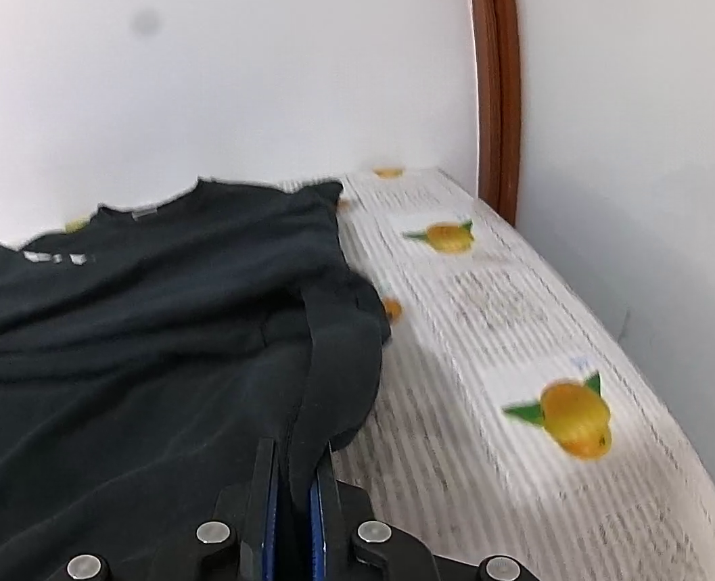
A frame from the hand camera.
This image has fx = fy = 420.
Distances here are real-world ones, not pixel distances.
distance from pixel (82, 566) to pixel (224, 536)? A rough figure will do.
around 30 mm
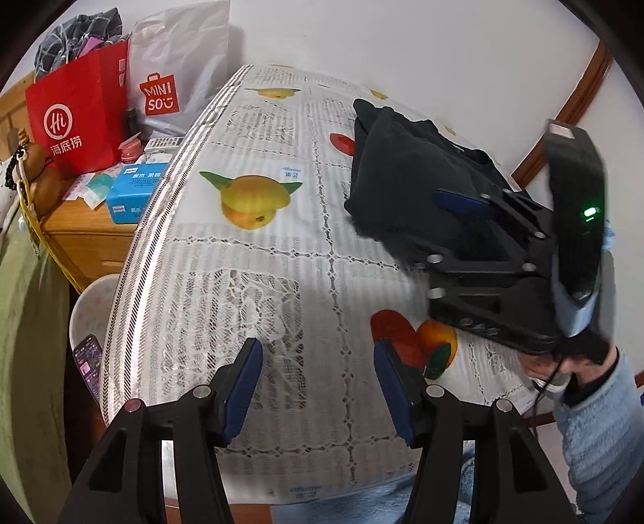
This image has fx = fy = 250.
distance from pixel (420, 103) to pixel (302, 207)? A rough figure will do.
around 596 mm
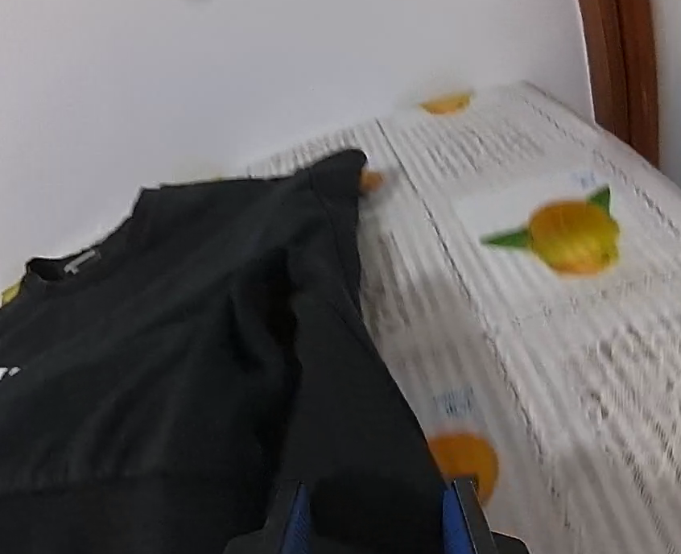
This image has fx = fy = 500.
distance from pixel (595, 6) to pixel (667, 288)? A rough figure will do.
around 338 mm
